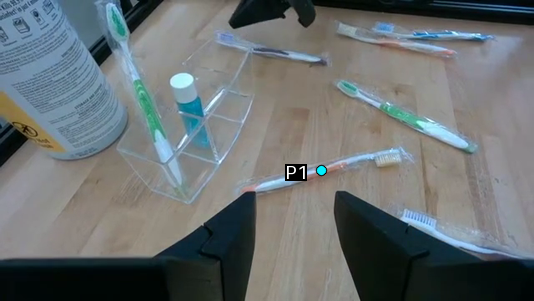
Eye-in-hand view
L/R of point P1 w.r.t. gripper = right
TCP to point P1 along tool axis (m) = 0.178
